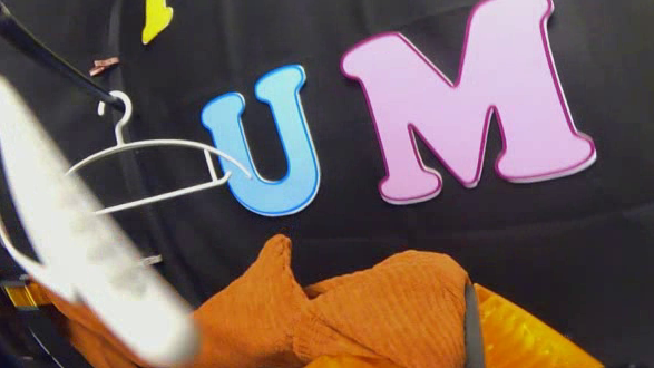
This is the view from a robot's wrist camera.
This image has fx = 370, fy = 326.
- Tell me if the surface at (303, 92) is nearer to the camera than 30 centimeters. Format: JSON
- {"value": false}
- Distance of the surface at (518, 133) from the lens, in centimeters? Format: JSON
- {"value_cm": 42.6}
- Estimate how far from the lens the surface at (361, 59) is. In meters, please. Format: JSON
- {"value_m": 0.542}
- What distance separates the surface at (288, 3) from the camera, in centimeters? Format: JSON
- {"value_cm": 60.2}
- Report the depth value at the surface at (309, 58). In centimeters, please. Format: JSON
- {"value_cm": 60.2}
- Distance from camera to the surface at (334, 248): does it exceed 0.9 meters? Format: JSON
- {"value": false}
